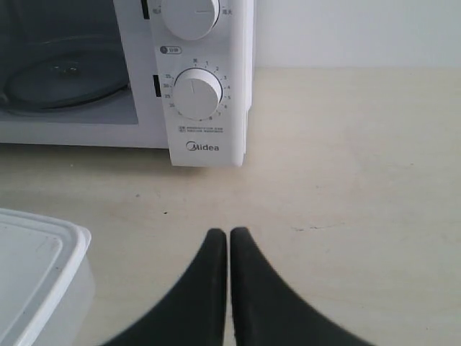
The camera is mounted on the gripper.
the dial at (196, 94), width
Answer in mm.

43 mm

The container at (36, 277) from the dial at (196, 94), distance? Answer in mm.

186 mm

